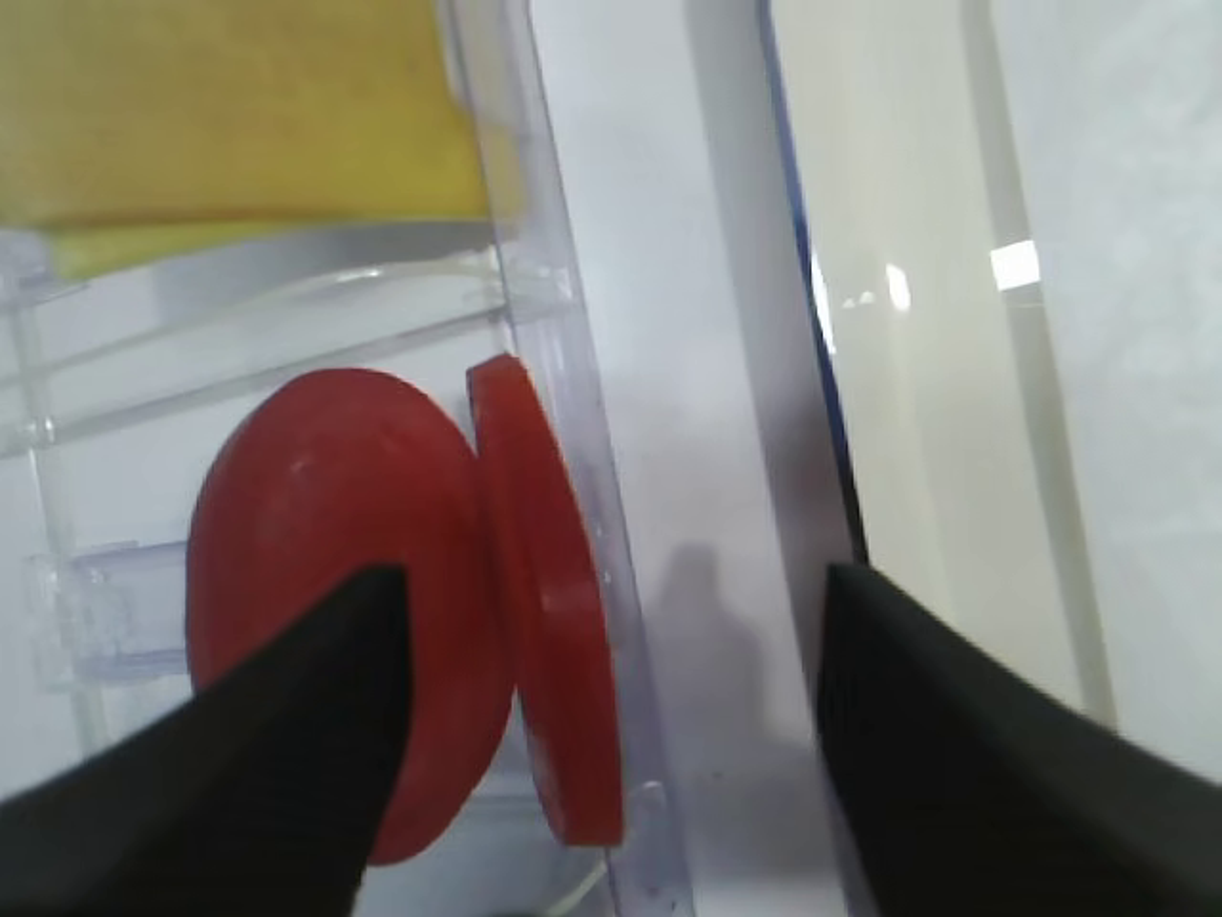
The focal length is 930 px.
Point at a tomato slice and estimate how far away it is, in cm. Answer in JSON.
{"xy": [545, 564], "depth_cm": 12.6}
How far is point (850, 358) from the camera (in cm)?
17.5
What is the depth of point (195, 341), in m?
0.249
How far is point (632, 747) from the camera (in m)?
0.203
